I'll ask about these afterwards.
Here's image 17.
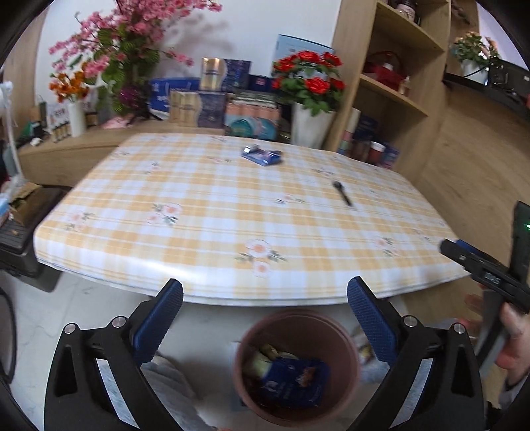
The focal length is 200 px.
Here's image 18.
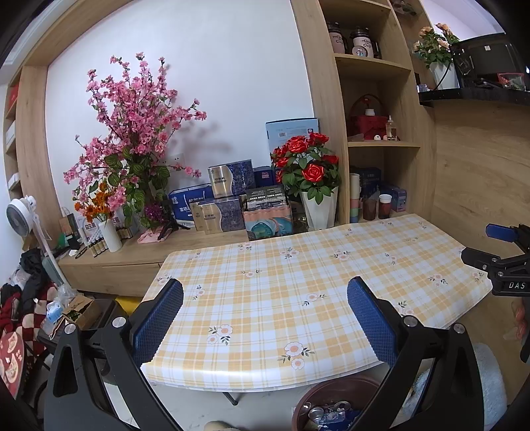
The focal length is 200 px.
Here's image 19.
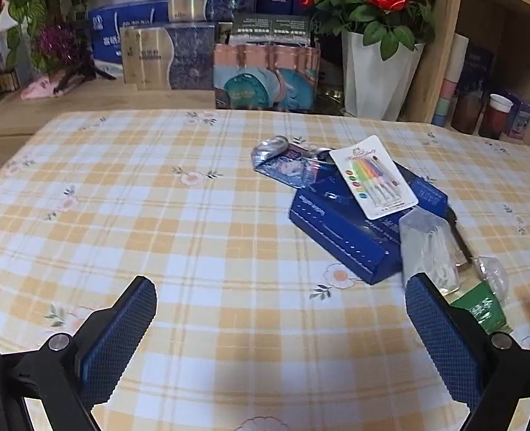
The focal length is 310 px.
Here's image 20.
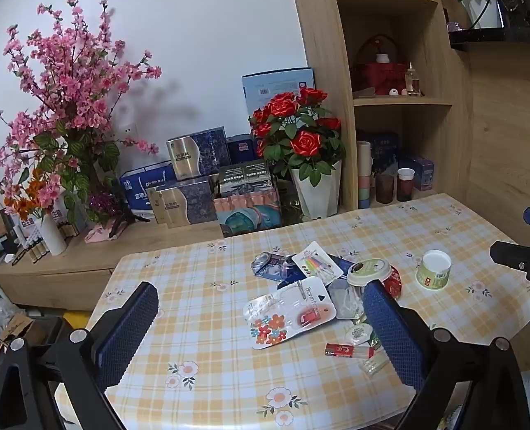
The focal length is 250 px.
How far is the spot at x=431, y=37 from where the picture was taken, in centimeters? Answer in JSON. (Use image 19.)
{"result_cm": 47.2}

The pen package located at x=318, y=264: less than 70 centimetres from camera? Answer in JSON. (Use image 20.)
{"result": true}

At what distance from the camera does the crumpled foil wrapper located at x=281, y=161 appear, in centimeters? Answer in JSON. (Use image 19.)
{"result_cm": 40.6}

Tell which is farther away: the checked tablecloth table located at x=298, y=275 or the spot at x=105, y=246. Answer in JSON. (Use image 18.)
{"result": "spot at x=105, y=246"}

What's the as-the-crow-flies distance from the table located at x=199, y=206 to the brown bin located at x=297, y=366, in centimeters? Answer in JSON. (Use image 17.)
{"result_cm": 45.8}

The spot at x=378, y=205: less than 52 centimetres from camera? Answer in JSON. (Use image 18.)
{"result": false}

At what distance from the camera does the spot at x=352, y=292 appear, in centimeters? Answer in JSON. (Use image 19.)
{"result_cm": 27.0}

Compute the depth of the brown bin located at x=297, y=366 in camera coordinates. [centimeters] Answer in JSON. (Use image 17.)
{"result_cm": 42.4}

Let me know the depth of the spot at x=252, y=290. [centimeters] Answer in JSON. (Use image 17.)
{"result_cm": 27.0}

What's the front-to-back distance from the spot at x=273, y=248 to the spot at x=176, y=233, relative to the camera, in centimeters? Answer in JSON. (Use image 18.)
{"result_cm": 32.9}

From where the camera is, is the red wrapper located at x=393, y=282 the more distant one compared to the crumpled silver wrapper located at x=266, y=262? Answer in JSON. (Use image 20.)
{"result": false}

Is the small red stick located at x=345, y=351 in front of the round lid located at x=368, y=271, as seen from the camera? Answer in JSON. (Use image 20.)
{"result": true}

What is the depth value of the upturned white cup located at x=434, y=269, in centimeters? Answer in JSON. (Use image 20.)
{"result_cm": 43.3}

